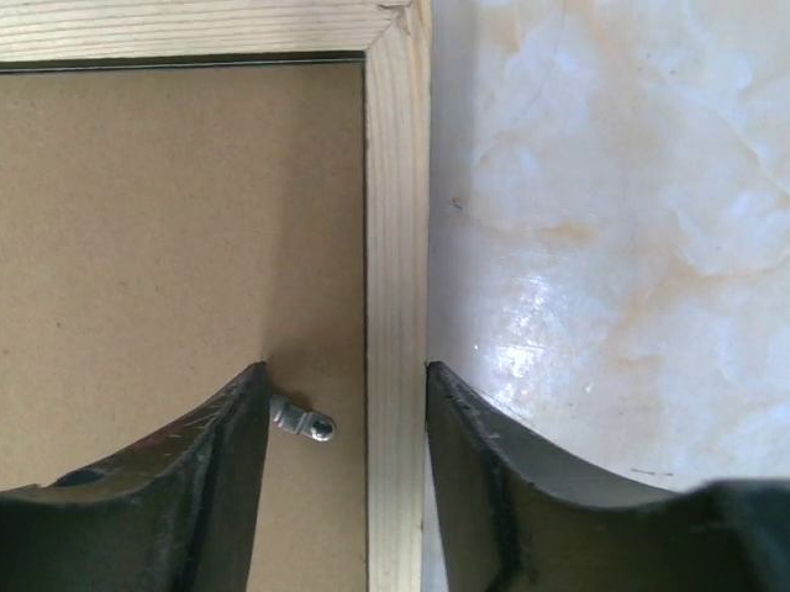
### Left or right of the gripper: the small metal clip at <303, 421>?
Left for the small metal clip at <303, 421>.

